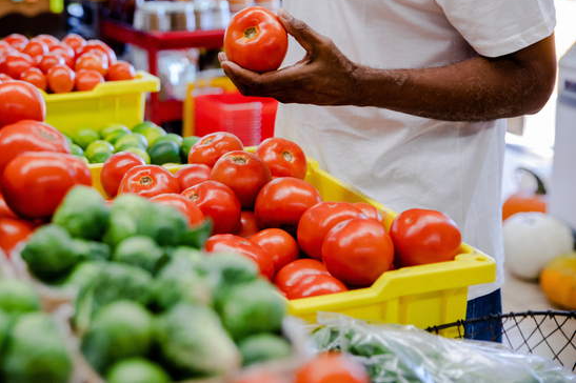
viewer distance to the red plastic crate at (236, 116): 2.6 meters
